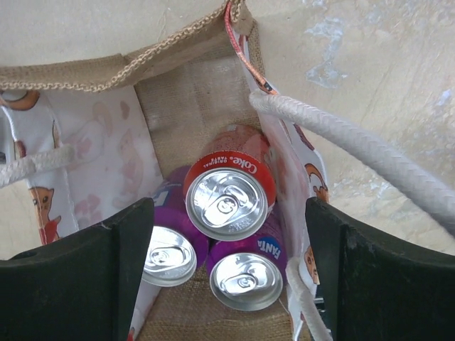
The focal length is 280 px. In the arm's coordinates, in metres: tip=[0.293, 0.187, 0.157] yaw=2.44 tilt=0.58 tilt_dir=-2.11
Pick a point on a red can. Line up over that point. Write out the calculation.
Red can: at (229, 191)
Spot straight below the gripper: (235, 184)
Offset right in the image: about -0.003 m
Offset up in the image: about -0.005 m
Image right, in the arm's axes = (cos(yaw), sin(yaw)) = (cos(2.44), sin(2.44)) = (-0.764, 0.645)
Image up, in the arm's axes = (-sin(yaw), cos(yaw)) = (-0.645, -0.764)
Move = offset right * image right + offset up * image up = -0.003 * (-0.764, 0.645) + (-0.005) * (-0.645, -0.764) = (0.006, 0.002) m
Goal = tip + move = (0.293, 0.187) + (0.006, 0.002) = (0.299, 0.189) m
Length of the move = sqrt(0.006^2 + 0.002^2) = 0.006 m
Already lined up (within 0.02 m)? 0.006 < 0.02, so yes
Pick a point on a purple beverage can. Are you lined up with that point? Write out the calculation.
Purple beverage can: at (245, 268)
Spot straight below the gripper: (235, 184)
Offset right in the image: about 0.008 m
Offset up in the image: about -0.067 m
Image right, in the arm's axes = (cos(yaw), sin(yaw)) = (cos(2.44), sin(2.44)) = (-0.764, 0.645)
Image up, in the arm's axes = (-sin(yaw), cos(yaw)) = (-0.645, -0.764)
Move = offset right * image right + offset up * image up = 0.008 * (-0.764, 0.645) + (-0.067) * (-0.645, -0.764) = (0.037, 0.056) m
Goal = tip + move = (0.293, 0.187) + (0.037, 0.056) = (0.330, 0.243) m
Length of the move = sqrt(0.037^2 + 0.056^2) = 0.067 m
Lined up (within 0.02 m)? 0.067 >= 0.02, so no
